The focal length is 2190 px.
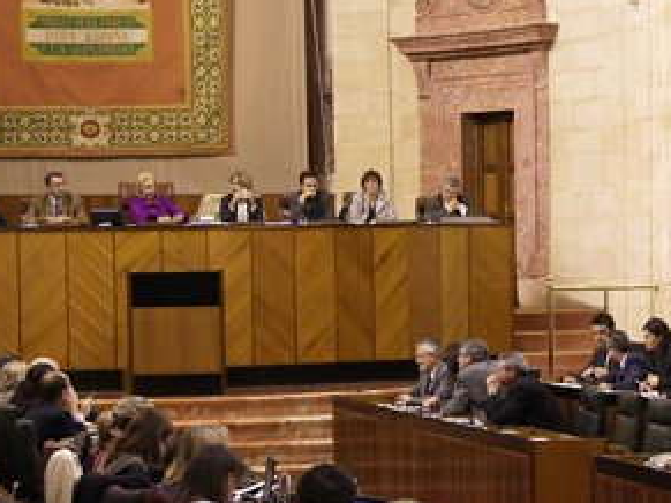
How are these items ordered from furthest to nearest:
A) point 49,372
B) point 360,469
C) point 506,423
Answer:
1. point 360,469
2. point 506,423
3. point 49,372

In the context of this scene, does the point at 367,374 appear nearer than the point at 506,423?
No

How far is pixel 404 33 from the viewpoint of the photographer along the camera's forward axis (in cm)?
2005

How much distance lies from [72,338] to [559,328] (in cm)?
414

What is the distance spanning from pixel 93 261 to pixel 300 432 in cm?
202

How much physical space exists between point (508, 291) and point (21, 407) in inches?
265

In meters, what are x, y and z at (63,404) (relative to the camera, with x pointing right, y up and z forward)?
(-1.29, -0.73, 10.42)

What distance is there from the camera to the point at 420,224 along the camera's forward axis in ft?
55.1

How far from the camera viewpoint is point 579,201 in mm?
18563

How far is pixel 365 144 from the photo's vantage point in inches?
794

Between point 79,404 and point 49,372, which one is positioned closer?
point 49,372

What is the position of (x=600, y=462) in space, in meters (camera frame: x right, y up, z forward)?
(1.33, -1.06, 10.87)

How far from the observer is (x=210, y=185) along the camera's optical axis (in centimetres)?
2058

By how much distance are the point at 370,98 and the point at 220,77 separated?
1.47m

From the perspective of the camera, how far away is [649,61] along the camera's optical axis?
17.2 m

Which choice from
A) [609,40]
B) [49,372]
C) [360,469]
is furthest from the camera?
[609,40]

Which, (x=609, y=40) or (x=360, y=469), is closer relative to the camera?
(x=360, y=469)

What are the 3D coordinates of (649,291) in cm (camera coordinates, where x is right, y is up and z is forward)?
(249, -32, 1727)

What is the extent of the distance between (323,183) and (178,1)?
2167 mm

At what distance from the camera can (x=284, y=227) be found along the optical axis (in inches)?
656

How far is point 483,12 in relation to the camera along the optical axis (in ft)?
63.7

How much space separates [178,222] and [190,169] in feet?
12.8

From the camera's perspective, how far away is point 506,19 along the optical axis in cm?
1920
